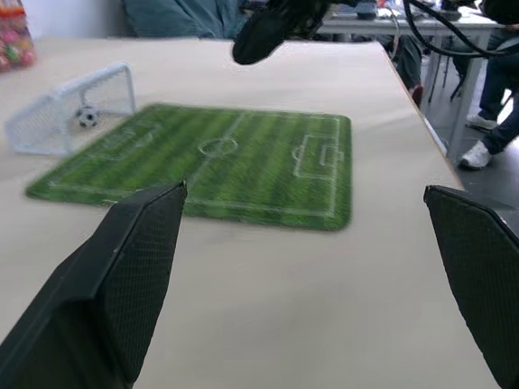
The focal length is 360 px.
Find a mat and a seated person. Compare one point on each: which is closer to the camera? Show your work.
Mat: pixel (227, 159), depth ≈ 29.2 cm
Seated person: pixel (186, 2), depth ≈ 108.1 cm
Depths: 29.2 < 108.1
Closer to the camera: mat
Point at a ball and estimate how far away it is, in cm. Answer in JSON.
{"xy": [88, 117], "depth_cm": 36.5}
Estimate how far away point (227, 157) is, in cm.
29.5
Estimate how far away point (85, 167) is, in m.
0.279
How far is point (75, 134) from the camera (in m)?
0.336
